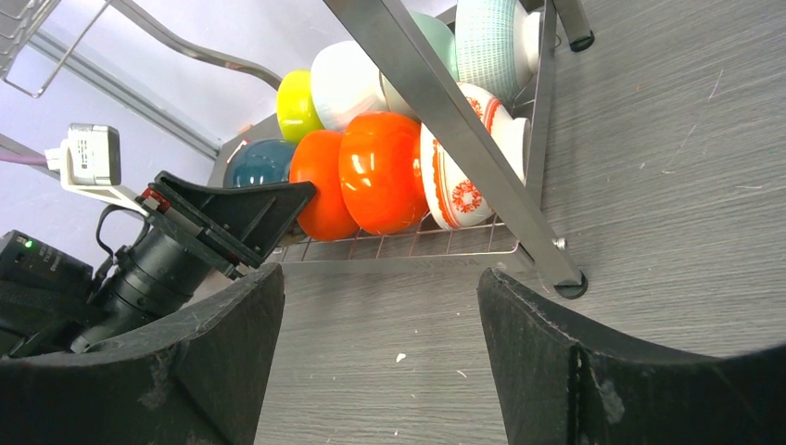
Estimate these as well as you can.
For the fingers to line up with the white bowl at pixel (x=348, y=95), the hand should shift 4 cm left.
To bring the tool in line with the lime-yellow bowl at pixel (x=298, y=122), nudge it left.
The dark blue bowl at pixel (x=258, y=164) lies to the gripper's left.
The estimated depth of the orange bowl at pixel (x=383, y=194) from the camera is 31 cm.
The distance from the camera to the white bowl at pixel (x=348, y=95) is 40 cm.
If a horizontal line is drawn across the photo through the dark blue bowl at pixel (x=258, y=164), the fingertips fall below it.
